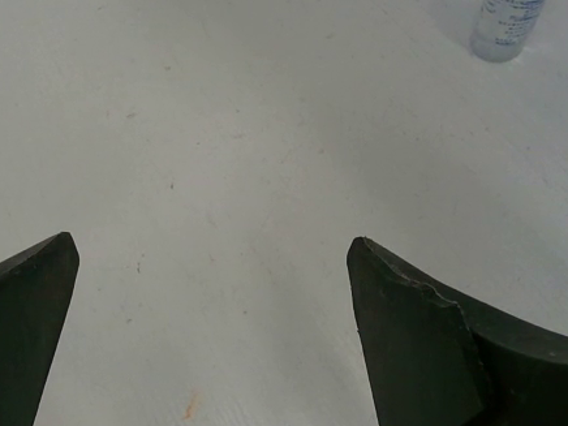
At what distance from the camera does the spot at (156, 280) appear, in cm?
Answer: 31.1 cm.
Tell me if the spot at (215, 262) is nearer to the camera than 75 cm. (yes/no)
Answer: Yes.
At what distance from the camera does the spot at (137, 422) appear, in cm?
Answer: 28.5 cm.
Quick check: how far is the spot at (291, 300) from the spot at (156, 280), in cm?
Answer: 8.4 cm.
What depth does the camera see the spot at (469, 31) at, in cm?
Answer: 34.4 cm.
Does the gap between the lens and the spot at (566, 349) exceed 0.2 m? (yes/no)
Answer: No.
